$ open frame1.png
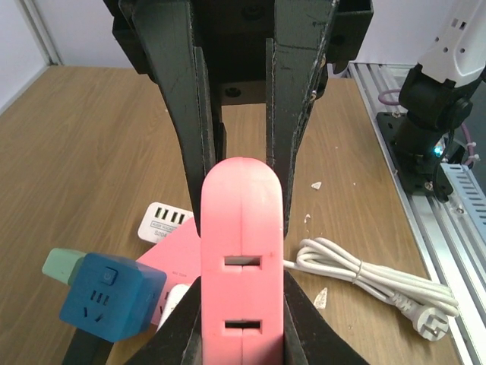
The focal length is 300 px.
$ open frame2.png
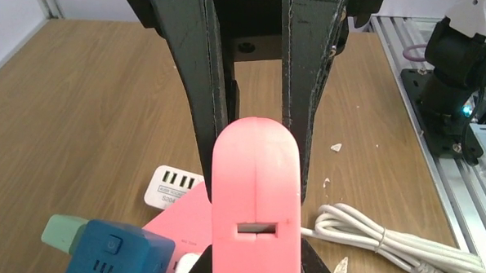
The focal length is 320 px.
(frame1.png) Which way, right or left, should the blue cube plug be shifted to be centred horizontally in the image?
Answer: right
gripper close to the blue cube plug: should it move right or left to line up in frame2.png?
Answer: left
